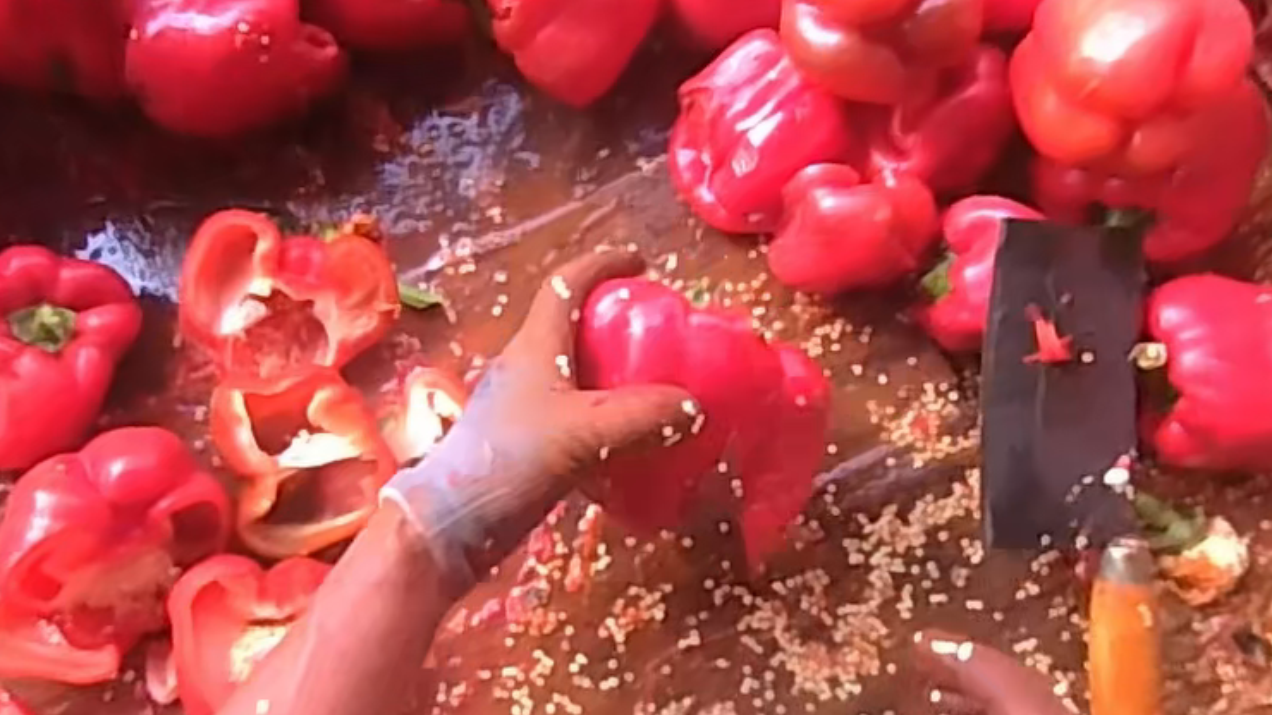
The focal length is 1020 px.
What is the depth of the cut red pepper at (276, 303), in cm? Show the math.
Endpoints: (178, 303), (400, 303)
True size ~ 11.6 cm
Size in pixels = 400 - 178 = 222 px
Depth = focal length * true size / size in pixels = 1020 * 11.6 / 222 = 53.3 cm
